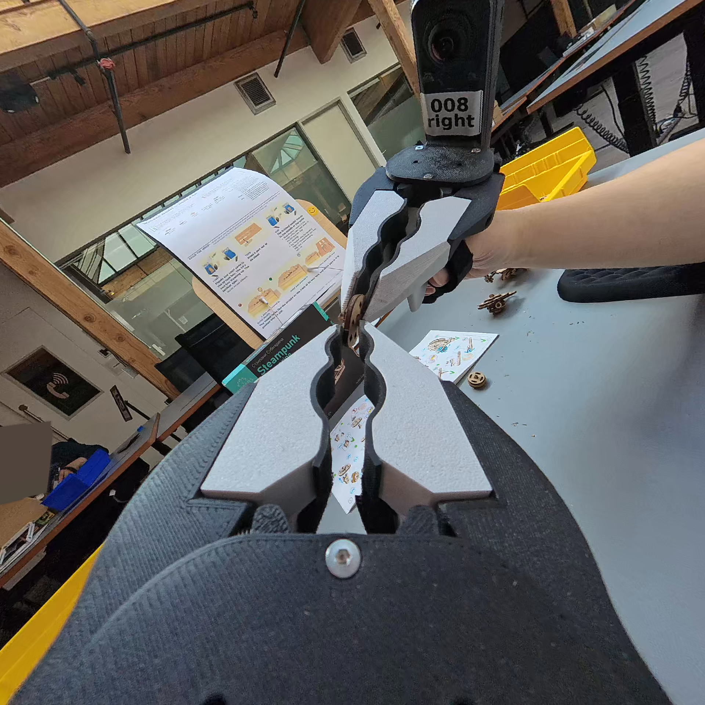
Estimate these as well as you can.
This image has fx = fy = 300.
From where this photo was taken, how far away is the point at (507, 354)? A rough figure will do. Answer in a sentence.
Looking through the camera, the point at (507, 354) is about 37 centimetres away.
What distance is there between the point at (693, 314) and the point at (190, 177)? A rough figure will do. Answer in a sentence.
A straight line from the point at (693, 314) to the point at (190, 177) would be 474 centimetres long.
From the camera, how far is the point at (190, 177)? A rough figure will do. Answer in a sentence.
Relative to the camera, the point at (190, 177) sits at a depth of 375 centimetres.
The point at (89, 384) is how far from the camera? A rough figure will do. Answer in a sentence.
The distance between the lens and the point at (89, 384) is 378 centimetres.
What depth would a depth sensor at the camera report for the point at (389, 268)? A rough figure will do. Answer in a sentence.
The depth of the point at (389, 268) is 16 centimetres.
